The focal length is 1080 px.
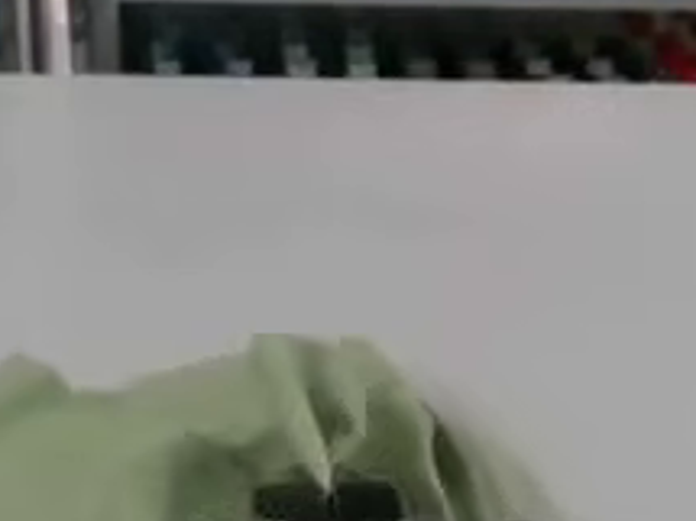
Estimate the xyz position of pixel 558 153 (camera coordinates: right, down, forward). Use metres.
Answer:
(0.094, -0.048, 0.487)

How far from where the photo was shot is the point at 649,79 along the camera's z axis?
121.9cm

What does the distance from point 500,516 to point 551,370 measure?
0.07 m

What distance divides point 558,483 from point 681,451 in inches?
1.64

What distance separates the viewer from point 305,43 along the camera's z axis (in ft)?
4.01

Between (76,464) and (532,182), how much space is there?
0.26 m

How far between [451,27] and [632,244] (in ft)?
3.05

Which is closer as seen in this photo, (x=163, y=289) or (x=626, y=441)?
(x=626, y=441)

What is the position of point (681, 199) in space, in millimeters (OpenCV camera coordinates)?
(138, -25, 453)

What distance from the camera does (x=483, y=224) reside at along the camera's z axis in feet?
1.38

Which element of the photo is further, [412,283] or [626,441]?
[412,283]

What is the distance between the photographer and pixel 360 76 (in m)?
1.14

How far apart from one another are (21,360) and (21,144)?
0.594 feet

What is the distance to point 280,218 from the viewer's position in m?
0.41

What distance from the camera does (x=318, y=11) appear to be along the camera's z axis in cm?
128.1

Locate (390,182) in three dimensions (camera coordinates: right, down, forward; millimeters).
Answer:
(17, -32, 448)

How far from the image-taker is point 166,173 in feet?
1.45

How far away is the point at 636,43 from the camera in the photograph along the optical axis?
1303 mm

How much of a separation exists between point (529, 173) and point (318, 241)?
4.54 inches

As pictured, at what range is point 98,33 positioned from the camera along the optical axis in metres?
1.03
